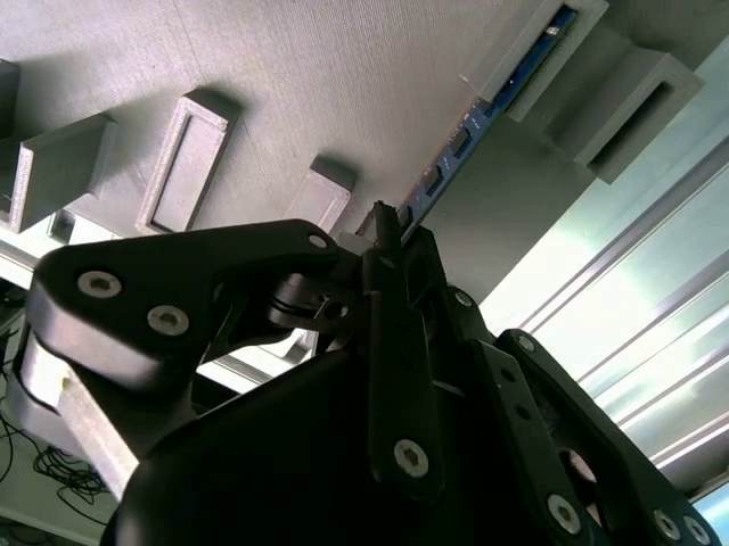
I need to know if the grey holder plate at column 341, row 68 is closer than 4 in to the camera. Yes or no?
no

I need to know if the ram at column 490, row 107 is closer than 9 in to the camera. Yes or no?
yes

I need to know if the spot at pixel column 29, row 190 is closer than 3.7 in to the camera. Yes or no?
no

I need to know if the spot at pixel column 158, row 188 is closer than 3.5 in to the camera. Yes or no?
no

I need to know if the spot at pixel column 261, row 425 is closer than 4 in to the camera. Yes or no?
yes

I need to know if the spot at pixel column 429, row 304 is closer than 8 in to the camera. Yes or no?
yes

